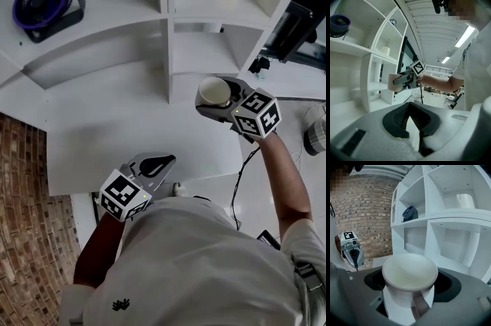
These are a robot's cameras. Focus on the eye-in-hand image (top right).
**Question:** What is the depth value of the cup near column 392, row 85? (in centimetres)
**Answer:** 22.7 cm.

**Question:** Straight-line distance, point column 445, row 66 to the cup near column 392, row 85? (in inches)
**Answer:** 237.1 in.

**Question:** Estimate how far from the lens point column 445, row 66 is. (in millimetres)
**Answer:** 4540 mm.

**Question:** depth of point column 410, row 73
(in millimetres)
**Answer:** 252 mm.

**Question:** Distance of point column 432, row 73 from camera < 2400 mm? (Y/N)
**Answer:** N.

